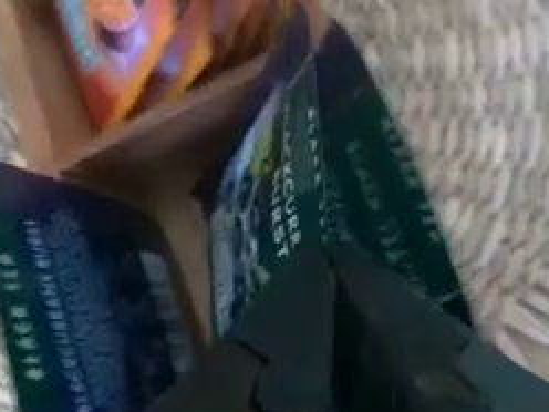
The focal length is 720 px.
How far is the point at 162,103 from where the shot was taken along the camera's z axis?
16.7 centimetres

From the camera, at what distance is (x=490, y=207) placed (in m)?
0.193

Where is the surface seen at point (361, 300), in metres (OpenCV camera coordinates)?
(0.010, 0.011, 0.085)

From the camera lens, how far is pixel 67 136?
18.2 centimetres

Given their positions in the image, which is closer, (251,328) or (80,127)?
(251,328)

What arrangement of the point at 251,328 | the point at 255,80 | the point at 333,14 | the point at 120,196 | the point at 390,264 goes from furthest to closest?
1. the point at 333,14
2. the point at 120,196
3. the point at 255,80
4. the point at 390,264
5. the point at 251,328

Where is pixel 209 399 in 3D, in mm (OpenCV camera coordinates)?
(-6, 17, 63)

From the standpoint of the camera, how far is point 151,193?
0.190m

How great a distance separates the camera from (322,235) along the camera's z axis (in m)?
0.121

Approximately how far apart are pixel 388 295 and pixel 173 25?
88 mm

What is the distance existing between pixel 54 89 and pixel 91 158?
28 mm

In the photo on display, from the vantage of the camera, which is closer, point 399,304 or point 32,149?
point 399,304

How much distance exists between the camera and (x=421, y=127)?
7.91 inches

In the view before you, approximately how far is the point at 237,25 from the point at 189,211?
2.32 inches

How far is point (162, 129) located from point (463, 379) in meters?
0.116

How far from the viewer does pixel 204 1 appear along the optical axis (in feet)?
0.492

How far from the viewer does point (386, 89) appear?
0.206 metres
